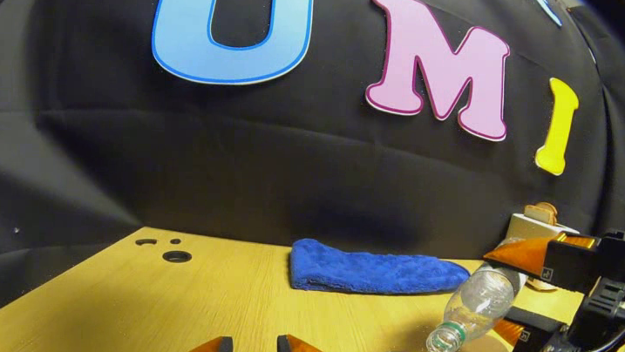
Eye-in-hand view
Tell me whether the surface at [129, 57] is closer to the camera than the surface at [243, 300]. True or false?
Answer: false
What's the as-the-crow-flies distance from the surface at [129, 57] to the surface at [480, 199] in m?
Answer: ~0.789 m
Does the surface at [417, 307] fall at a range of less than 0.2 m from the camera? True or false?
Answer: false
